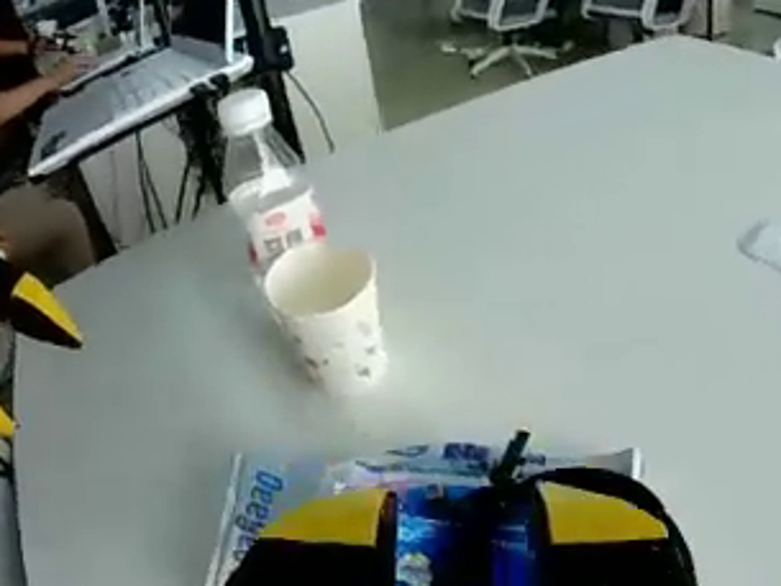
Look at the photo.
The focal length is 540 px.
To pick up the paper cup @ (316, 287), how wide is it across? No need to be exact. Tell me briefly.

A gripper closing on the paper cup @ (316, 287) needs an opening of about 5 centimetres.

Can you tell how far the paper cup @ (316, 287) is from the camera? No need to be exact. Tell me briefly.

From where the picture was taken, the paper cup @ (316, 287) is about 32 centimetres away.

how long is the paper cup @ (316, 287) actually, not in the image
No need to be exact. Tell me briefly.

The maximum extent of the paper cup @ (316, 287) is roughly 9 centimetres.

